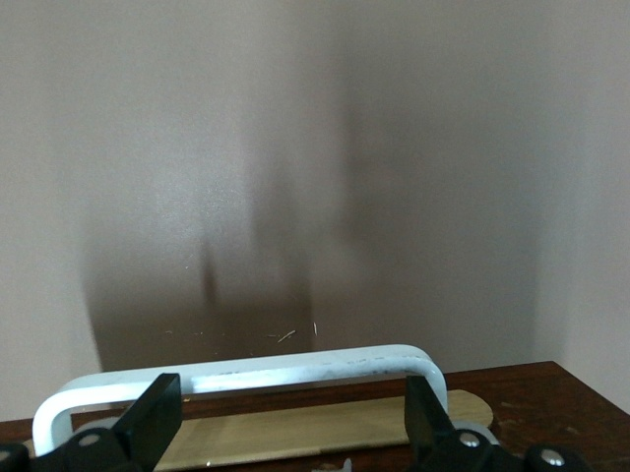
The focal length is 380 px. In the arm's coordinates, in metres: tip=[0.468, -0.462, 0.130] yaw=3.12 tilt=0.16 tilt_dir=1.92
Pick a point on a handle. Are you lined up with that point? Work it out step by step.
Handle: pixel (236, 379)
Going straight down, the gripper lands at: (294, 277)
Gap right in the picture ≈ -0.022 m
Gap up in the picture ≈ 0.011 m, after correcting for the viewing angle (in raw pixels, the point is below the landing spot)
Picture right, in the arm's axes = (cos(yaw), sin(yaw)) = (cos(3.12), sin(3.12)) = (-1.000, 0.022)
Picture up, in the arm's axes = (-sin(yaw), cos(yaw)) = (-0.022, -1.000)
Move = gap right × picture right + gap up × picture up = -0.022 × (-1.000, 0.022) + 0.011 × (-0.022, -1.000) = (0.022, -0.011) m
Goal = tip + move = (0.468, -0.462) + (0.022, -0.011) = (0.490, -0.473) m
Length of the move = √(0.022² + (-0.011)²) = 0.025 m
Lined up (within 0.02 m)? 0.025 ≥ 0.02, so no
